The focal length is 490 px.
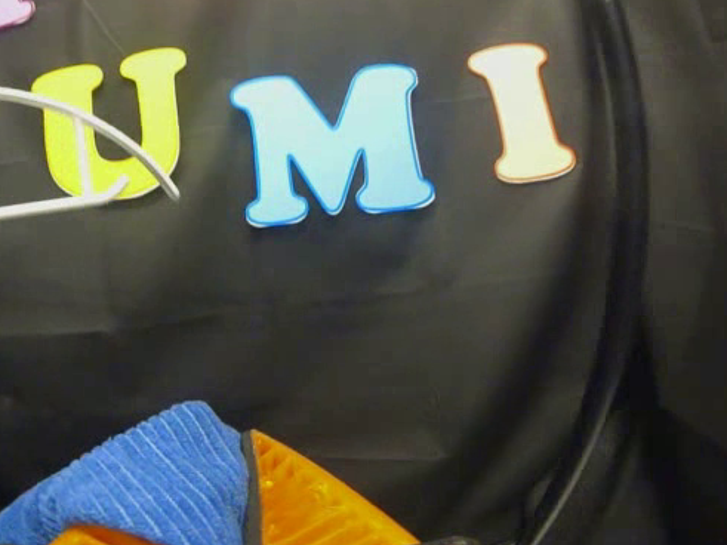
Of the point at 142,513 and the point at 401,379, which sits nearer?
the point at 142,513

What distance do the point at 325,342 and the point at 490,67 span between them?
0.62 meters

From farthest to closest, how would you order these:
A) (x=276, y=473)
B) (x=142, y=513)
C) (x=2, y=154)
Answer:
(x=2, y=154)
(x=276, y=473)
(x=142, y=513)

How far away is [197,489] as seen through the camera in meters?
0.10

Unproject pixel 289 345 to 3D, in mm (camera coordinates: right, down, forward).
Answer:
(-121, 143, 795)

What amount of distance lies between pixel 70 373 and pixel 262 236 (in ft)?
1.49

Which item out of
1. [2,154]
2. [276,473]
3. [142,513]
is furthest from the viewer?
[2,154]

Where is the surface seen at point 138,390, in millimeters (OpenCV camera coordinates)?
(-380, 248, 748)

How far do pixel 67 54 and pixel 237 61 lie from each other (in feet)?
1.11

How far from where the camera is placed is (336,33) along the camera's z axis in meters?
0.75

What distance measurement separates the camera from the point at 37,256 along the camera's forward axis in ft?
2.26

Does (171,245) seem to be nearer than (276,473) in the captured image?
No

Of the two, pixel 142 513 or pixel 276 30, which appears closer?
pixel 142 513

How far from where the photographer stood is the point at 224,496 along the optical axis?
10.2cm

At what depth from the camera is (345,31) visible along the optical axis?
2.473 feet

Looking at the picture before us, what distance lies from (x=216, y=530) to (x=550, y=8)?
3.406ft

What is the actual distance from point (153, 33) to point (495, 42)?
648 millimetres

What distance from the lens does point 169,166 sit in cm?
73.9

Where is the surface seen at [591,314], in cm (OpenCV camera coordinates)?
(45.4, 10.3, 85.3)

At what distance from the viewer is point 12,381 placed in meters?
0.69

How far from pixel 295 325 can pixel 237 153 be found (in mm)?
344

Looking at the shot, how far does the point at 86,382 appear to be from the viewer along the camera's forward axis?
2.382ft

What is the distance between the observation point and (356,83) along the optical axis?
766mm
